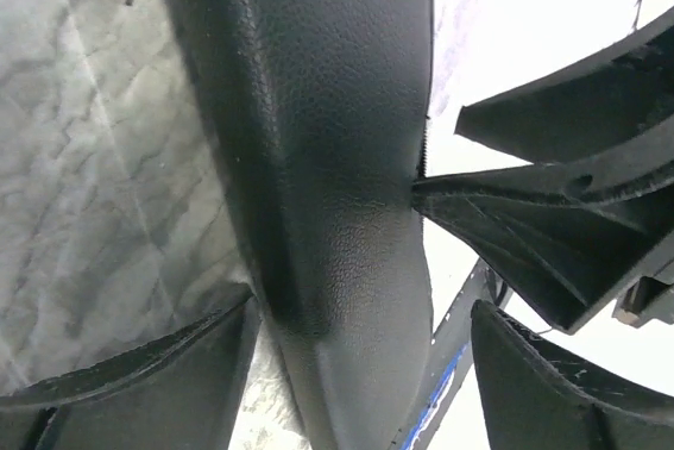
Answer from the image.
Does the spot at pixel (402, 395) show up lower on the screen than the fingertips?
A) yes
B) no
A) yes
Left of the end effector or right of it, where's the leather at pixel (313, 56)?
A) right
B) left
B) left
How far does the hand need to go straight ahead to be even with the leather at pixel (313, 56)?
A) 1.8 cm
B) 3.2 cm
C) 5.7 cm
B) 3.2 cm
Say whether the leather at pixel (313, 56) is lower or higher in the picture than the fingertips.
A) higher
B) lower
A) higher
